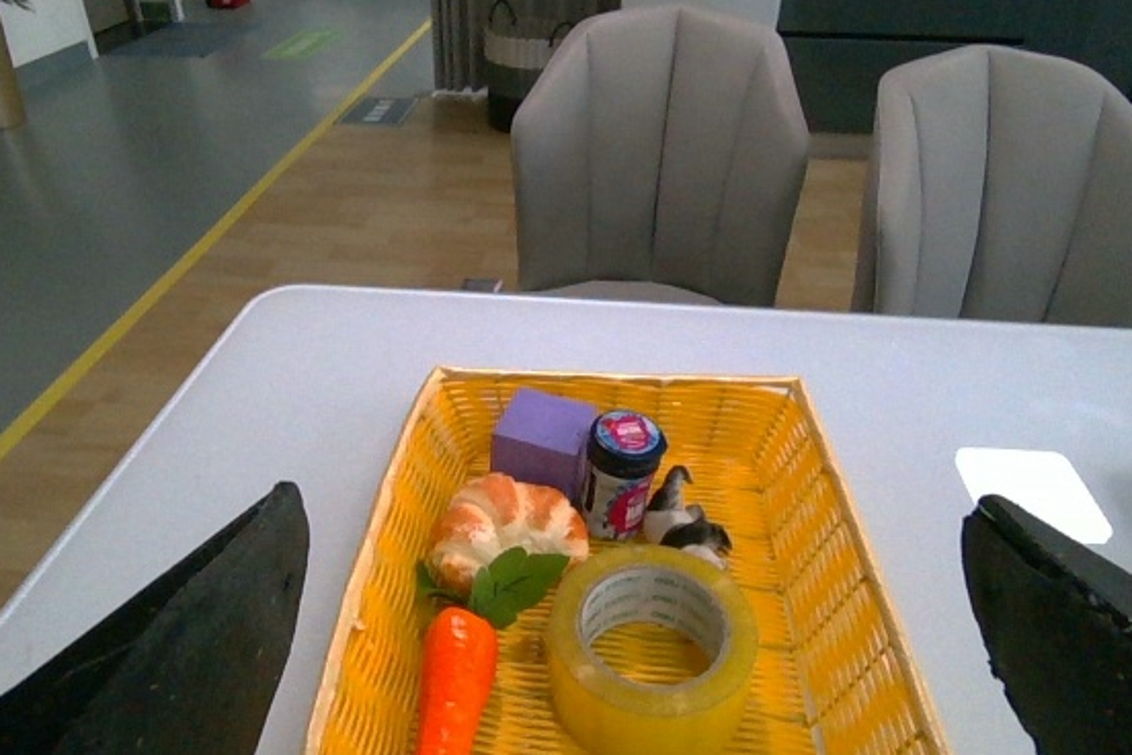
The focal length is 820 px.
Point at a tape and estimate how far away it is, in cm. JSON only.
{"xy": [651, 729], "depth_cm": 39.0}
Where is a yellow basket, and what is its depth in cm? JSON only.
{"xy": [837, 743], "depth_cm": 41.6}
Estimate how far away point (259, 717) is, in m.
0.089
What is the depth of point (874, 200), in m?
1.015
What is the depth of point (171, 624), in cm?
7.4
